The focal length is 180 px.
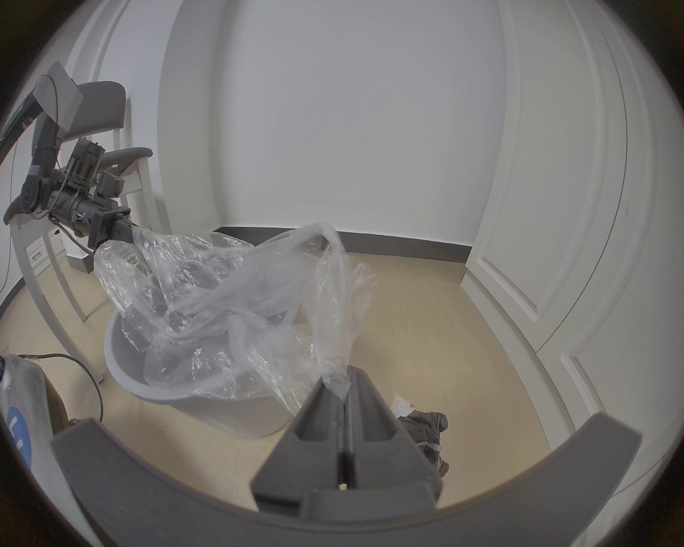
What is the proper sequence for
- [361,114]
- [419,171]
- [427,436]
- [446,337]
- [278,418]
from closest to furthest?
[427,436] < [278,418] < [446,337] < [361,114] < [419,171]

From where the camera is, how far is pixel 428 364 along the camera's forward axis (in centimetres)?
36.9

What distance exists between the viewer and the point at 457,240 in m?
0.765

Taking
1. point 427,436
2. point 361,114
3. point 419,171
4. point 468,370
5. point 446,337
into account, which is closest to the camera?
point 427,436

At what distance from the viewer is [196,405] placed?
242mm

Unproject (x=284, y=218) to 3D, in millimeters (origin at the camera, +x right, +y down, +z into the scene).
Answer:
(-245, -238, 758)

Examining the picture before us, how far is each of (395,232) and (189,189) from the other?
33.46 inches

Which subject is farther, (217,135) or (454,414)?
(217,135)

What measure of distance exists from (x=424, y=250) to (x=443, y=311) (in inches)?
14.10

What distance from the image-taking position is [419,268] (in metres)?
0.743

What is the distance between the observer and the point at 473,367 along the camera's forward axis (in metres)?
0.353

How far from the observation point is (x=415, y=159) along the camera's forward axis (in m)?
0.606

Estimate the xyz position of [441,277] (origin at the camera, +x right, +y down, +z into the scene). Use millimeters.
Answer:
(405, 17, 693)

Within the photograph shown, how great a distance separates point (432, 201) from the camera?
686 millimetres

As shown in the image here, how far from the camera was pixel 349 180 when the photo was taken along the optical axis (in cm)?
66.9

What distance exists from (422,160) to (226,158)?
0.788m

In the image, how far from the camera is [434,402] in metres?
0.292

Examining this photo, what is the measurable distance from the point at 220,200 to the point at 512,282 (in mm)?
1109

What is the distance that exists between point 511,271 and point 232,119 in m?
1.082

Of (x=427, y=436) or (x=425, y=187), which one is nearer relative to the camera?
(x=427, y=436)

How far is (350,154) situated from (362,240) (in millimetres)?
351

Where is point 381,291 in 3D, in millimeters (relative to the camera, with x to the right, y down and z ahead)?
(131, 59, 593)

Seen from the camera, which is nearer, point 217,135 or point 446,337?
point 446,337
